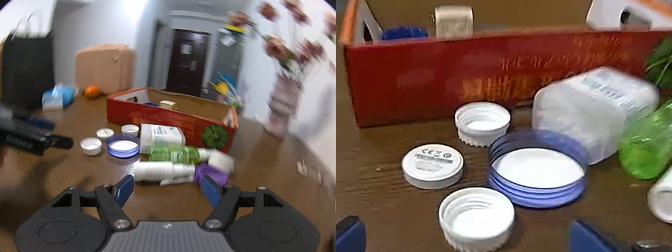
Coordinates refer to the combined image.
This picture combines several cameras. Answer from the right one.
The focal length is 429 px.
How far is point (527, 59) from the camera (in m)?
0.33
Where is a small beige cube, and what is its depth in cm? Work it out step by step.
Location: (454, 21)
Edge pixels: (434, 22), (473, 21)
Size in pixels = √((473 − 434)² + (22 − 21)²) = 39 px
Real size ≈ 4.3 cm
Distance = focal length × real size / size in pixels = 429 × 4.3 / 39 = 47.3 cm
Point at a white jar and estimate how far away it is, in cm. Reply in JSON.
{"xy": [594, 103], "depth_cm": 28.0}
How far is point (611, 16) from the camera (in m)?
0.51
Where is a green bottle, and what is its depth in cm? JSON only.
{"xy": [659, 137], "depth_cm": 26.7}
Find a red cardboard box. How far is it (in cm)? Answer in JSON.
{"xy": [522, 74], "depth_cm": 33.5}
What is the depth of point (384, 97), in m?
0.32
